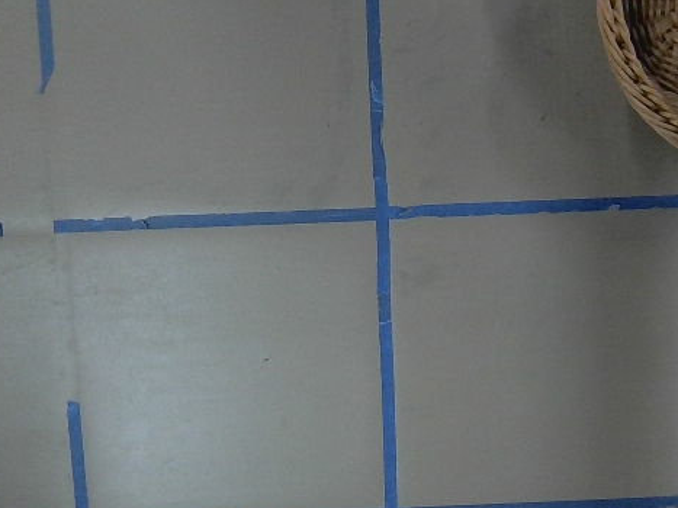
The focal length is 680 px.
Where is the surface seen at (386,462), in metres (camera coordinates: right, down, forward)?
(0.038, 0.165, 0.525)

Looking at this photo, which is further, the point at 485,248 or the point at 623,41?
the point at 485,248

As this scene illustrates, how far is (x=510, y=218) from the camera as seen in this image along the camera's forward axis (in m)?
0.508

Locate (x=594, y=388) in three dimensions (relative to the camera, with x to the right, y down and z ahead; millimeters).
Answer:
(199, 105, 513)

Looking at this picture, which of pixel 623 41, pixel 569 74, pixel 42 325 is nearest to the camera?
pixel 623 41

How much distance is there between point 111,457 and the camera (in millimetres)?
536

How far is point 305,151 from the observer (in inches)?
20.19

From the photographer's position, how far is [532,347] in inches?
20.20

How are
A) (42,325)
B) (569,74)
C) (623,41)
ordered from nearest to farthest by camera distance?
(623,41)
(569,74)
(42,325)

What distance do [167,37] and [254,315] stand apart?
0.708 ft

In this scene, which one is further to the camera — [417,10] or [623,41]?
[417,10]

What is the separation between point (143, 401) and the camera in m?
0.532

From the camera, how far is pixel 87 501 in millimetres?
539

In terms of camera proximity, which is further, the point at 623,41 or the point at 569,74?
the point at 569,74

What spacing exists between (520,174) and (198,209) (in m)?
0.245

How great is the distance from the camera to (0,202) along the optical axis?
0.528 metres

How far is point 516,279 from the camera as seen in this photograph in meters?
0.511

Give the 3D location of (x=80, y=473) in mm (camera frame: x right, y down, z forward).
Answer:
(-204, 174, 538)

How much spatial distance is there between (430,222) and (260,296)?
142 mm

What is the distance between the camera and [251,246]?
1.704 feet

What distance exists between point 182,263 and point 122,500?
196mm

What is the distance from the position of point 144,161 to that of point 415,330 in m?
0.241

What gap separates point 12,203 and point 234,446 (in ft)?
0.820
